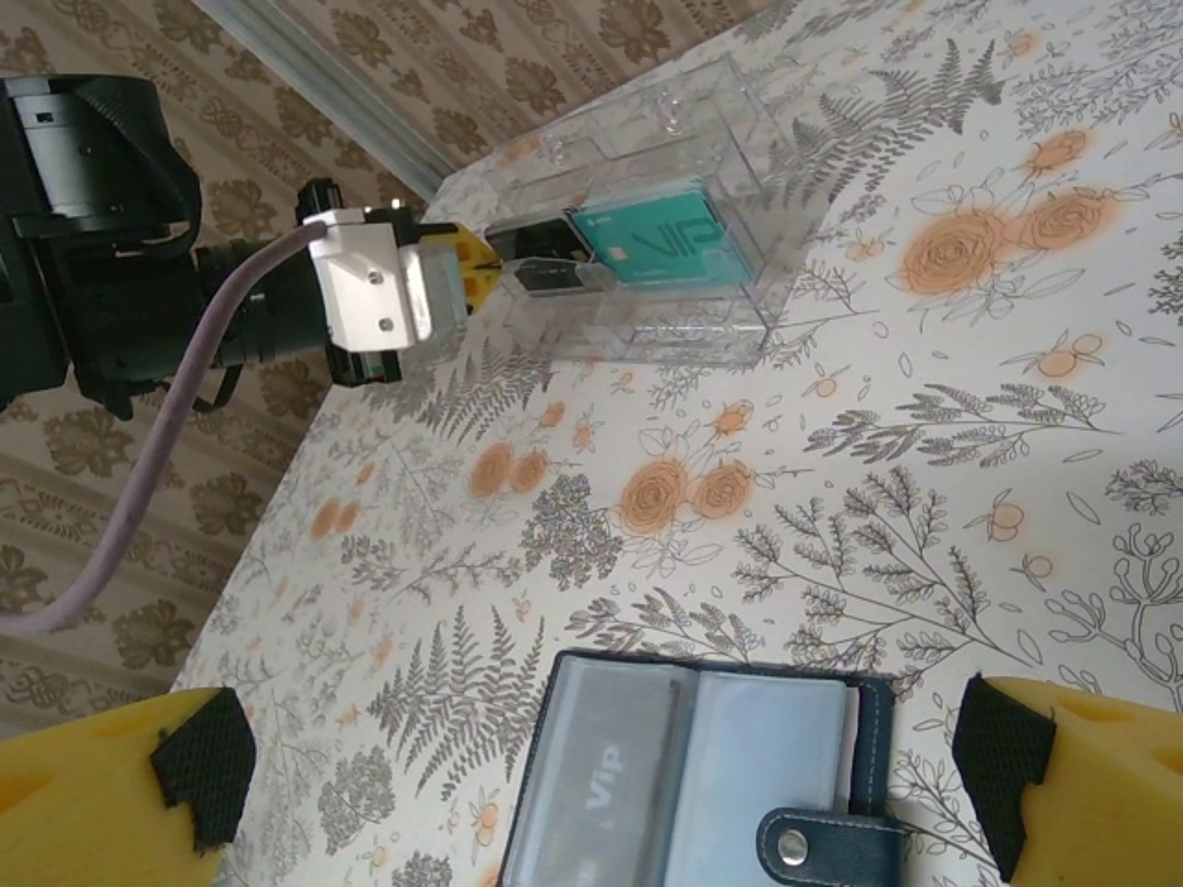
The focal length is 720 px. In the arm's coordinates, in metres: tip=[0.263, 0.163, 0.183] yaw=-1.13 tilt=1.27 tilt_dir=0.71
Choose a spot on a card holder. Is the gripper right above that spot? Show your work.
Card holder: at (688, 775)
Going straight down, the gripper lands: below the picture
Error right in the picture ~ -0.094 m
Error up in the picture ~ 0.049 m
Picture right, in the arm's axes = (cos(yaw), sin(yaw)) = (cos(-1.13), sin(-1.13)) = (0.427, -0.904)
Picture up, in the arm's axes = (-sin(yaw), cos(yaw)) = (0.904, 0.427)
Move = error right * picture right + error up * picture up = -0.094 * (0.427, -0.904) + 0.049 * (0.904, 0.427) = (0.004, 0.106) m
New position = tip + move = (0.263, 0.163) + (0.004, 0.106) = (0.267, 0.269) m
Length of the move = sqrt(0.004**2 + 0.106**2) = 0.106 m
Lined up (within 0.02 m)? 0.106 >= 0.02, so no
